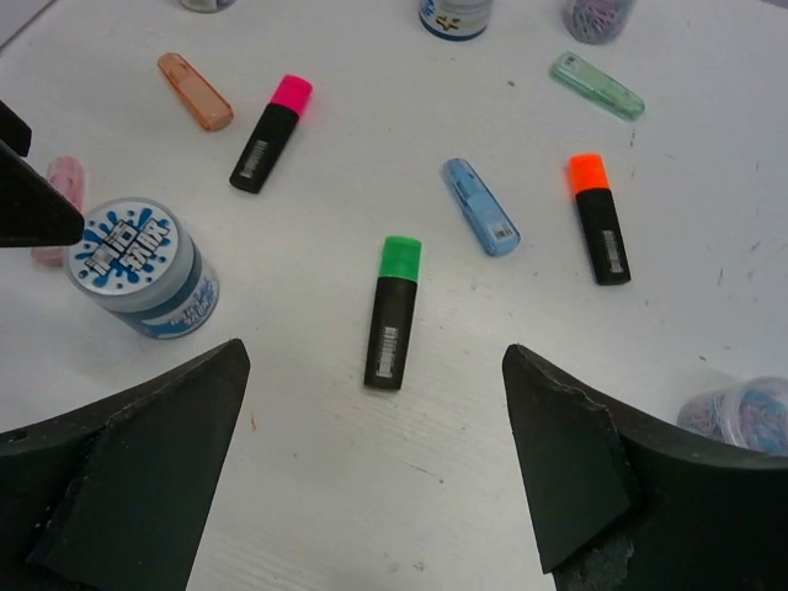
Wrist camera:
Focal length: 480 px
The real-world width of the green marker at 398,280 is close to 27 millimeters.
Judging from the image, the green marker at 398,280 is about 105 millimeters long.
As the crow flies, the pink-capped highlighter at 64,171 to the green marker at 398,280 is 255 millimeters.
